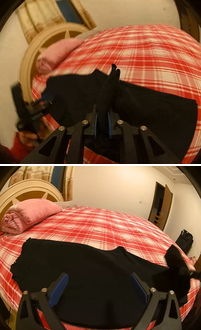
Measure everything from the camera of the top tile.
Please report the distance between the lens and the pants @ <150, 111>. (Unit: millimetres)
140 millimeters
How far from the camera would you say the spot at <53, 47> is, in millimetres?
584 millimeters
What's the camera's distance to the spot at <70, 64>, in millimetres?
501 millimeters
